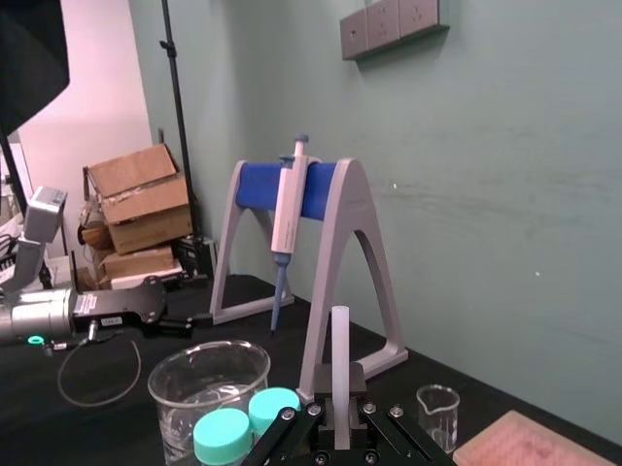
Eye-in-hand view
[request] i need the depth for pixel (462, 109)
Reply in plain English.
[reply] Along the camera's viewing axis, pixel (462, 109) is 69.1 centimetres out.
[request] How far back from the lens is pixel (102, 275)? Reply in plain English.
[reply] Pixel (102, 275) appears at a camera distance of 185.5 centimetres.
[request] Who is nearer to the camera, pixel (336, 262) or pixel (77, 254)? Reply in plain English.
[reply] Of pixel (336, 262) and pixel (77, 254), nearest the camera position is pixel (336, 262).
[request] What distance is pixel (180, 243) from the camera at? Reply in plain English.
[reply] Along the camera's viewing axis, pixel (180, 243) is 183.4 centimetres out.
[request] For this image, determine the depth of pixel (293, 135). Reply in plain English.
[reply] The distance between the lens and pixel (293, 135) is 113.1 centimetres.
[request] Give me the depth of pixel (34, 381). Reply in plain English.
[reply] The camera's distance to pixel (34, 381) comes out to 51.8 centimetres.
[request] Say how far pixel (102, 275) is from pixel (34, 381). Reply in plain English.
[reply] The Euclidean distance from pixel (102, 275) to pixel (34, 381) measures 148.8 centimetres.
